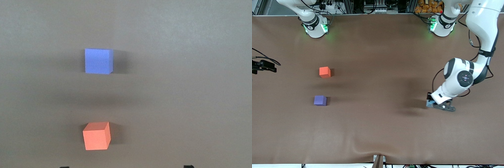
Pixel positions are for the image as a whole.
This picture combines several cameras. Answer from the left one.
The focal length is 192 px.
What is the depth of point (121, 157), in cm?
61.2
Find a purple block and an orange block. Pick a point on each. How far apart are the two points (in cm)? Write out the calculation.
Purple block: pixel (98, 61), depth ~ 46.9 cm
Orange block: pixel (97, 135), depth ~ 52.9 cm
Gap in the image plane ~ 19.4 cm
Depth gap = 52.9 - 46.9 = 6.0 cm
Straight-line distance = sqrt(gap in the image plane**2 + depth gap**2) = sqrt(19.4**2 + 6.0**2) = 20.3 cm
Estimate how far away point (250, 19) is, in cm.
48.6
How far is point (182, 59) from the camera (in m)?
0.520
